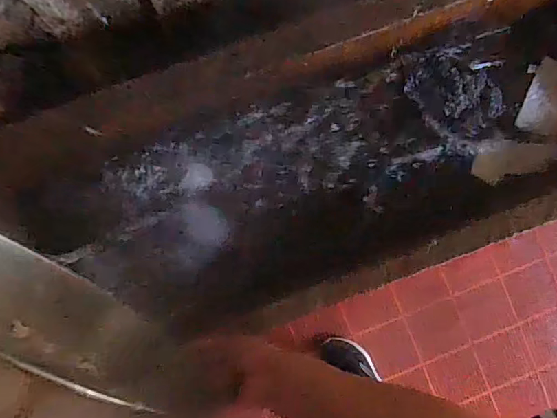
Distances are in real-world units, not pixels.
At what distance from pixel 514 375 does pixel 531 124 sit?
30.23 inches

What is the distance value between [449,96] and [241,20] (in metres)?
0.37

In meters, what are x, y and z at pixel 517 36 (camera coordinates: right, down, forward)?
(0.393, -0.283, 0.730)

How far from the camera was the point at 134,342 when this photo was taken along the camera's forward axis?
52.1cm

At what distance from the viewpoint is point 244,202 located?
31.41 inches

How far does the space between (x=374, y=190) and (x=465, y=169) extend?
155 millimetres

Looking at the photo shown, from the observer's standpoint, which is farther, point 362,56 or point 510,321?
point 510,321

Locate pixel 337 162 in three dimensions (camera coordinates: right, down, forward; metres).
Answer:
(0.103, -0.075, 0.776)

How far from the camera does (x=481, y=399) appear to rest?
116.1cm

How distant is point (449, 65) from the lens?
745 millimetres

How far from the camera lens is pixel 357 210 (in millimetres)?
767

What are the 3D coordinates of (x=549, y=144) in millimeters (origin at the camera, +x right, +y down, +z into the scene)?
(458, -110, 730)

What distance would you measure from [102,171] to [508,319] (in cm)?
105.5

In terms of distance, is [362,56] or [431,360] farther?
[431,360]

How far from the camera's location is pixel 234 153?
79.6cm

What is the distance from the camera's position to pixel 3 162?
744mm

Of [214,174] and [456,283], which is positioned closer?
[214,174]

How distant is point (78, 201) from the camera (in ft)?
2.54

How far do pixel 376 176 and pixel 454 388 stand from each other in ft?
2.47

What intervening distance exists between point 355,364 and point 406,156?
0.64 m

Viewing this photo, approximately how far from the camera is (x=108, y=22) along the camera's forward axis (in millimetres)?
863
